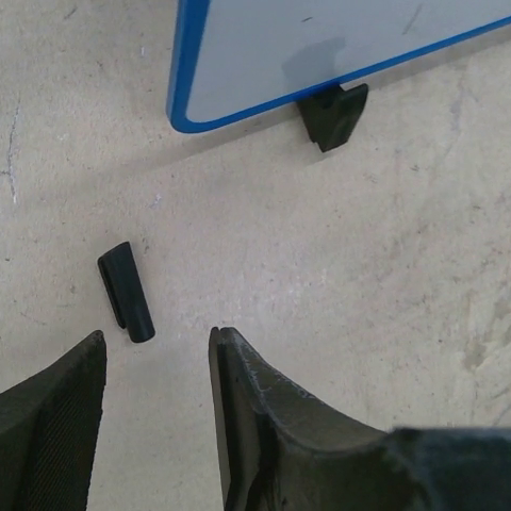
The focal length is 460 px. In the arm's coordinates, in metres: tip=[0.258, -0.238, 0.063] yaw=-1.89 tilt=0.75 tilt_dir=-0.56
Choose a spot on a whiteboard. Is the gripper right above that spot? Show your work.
Whiteboard: at (263, 50)
Spot straight below the gripper: (146, 304)
Gap right in the picture ≈ 0.025 m
Gap up in the picture ≈ 0.085 m
Picture right, in the arm's axes = (cos(yaw), sin(yaw)) = (cos(-1.89), sin(-1.89)) = (-0.314, -0.949)
Picture up, in the arm's axes = (-sin(yaw), cos(yaw)) = (0.949, -0.314)
Move = gap right × picture right + gap up × picture up = 0.025 × (-0.314, -0.949) + 0.085 × (0.949, -0.314) = (0.073, -0.050) m
New position = tip + move = (0.258, -0.238) + (0.073, -0.050) = (0.331, -0.288) m
Length of the move = √(0.073² + (-0.050)²) = 0.088 m
Lined up (within 0.02 m)? 0.088 ≥ 0.02, so no
